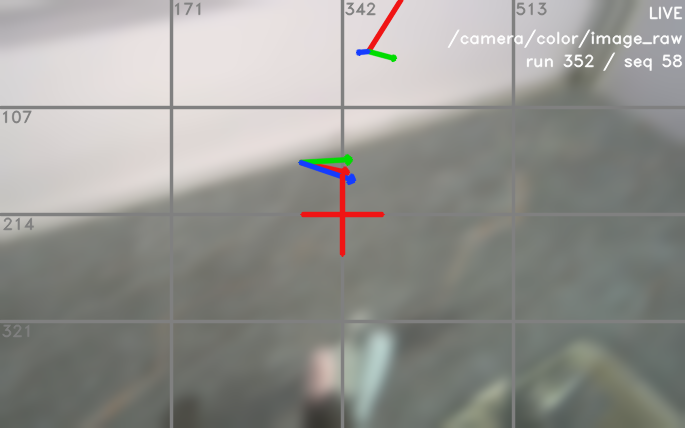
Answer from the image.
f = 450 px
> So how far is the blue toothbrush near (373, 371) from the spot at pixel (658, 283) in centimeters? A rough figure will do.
My estimate is 38 centimeters.
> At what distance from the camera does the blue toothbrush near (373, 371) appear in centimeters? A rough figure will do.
Around 18 centimeters.
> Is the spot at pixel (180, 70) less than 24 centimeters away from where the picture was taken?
No
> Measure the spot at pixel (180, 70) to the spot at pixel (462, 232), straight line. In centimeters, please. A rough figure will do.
Straight line: 31 centimeters.
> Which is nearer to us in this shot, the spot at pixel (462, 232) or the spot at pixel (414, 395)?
Pretty sure it's the spot at pixel (414, 395).
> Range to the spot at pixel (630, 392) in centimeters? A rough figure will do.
Roughly 28 centimeters from the viewpoint.
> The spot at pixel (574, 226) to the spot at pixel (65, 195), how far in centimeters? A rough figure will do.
~51 centimeters
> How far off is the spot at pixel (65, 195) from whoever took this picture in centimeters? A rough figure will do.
The spot at pixel (65, 195) sits about 42 centimeters away.
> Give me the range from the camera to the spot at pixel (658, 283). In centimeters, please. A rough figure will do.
The camera is 46 centimeters from the spot at pixel (658, 283).
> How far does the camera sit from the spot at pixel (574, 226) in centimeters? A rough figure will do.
50 centimeters from the camera.
